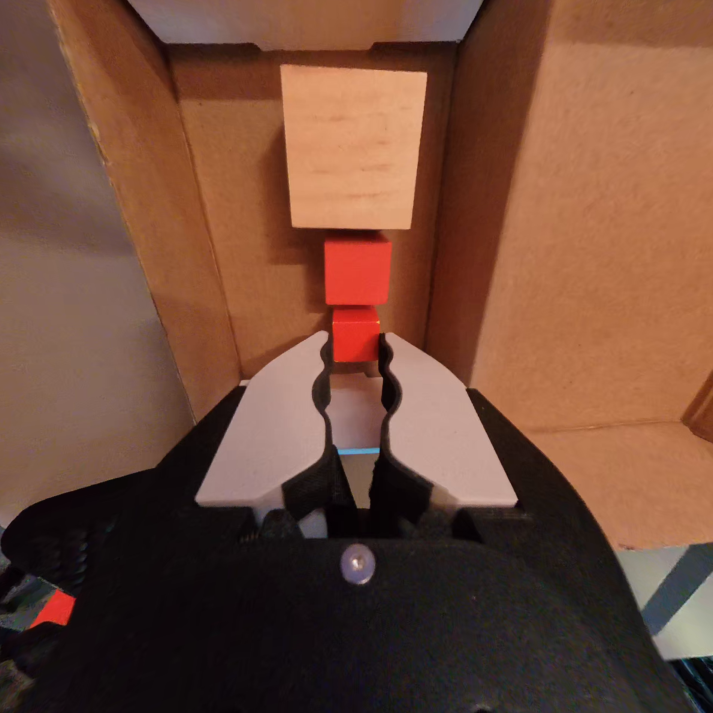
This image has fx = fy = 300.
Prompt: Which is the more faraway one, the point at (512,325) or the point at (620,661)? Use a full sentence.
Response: In terms of distance to the camera, between the point at (512,325) and the point at (620,661) the larger belongs to the point at (512,325).

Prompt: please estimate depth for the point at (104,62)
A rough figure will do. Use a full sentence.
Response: The z-distance from the camera to the point at (104,62) is 8 centimeters.

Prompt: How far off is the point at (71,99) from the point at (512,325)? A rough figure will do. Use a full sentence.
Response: Measured in 3D, the distance from the point at (512,325) to the point at (71,99) is 18 centimeters.

